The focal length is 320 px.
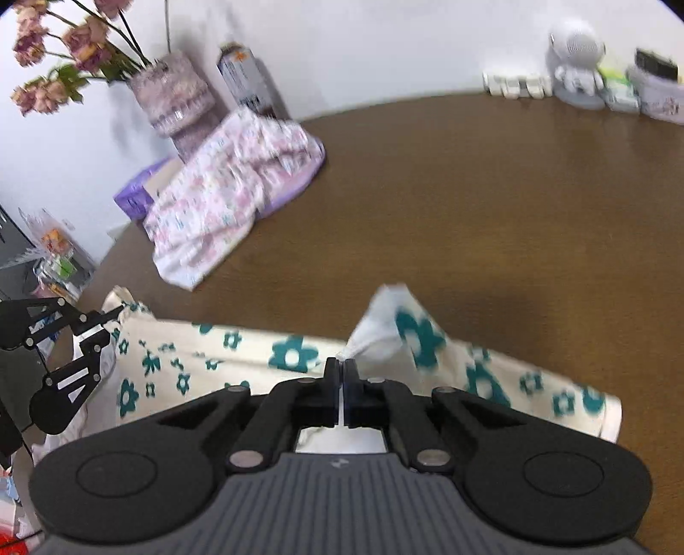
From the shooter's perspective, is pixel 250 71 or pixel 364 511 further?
pixel 250 71

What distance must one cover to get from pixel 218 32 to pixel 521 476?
2.196 feet

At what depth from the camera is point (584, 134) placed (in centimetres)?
26.5

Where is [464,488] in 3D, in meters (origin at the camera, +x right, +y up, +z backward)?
(0.022, -0.036, -0.048)

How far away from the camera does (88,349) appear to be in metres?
0.23

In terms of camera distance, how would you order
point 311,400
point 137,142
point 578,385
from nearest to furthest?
1. point 311,400
2. point 578,385
3. point 137,142

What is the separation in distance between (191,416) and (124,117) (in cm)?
89.3

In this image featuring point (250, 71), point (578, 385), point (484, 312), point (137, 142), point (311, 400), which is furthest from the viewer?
point (137, 142)

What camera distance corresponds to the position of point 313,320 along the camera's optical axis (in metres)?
0.24

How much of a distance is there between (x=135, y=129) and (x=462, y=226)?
83.4 cm

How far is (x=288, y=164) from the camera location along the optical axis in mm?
368

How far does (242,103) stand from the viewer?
1.515 ft

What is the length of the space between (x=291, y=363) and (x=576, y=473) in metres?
0.18

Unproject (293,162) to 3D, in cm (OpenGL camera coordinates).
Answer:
(-6.0, 15.9, -36.9)

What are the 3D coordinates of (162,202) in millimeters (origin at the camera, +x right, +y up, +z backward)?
(-270, 135, -419)

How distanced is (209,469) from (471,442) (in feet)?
0.18

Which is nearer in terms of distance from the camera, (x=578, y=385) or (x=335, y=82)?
(x=578, y=385)

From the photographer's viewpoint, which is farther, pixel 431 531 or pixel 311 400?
pixel 311 400

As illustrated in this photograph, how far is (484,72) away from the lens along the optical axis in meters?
0.37

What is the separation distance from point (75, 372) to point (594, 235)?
45.6 cm

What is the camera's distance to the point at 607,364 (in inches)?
5.60

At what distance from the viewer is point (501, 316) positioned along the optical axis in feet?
0.62

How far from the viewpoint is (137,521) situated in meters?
0.03
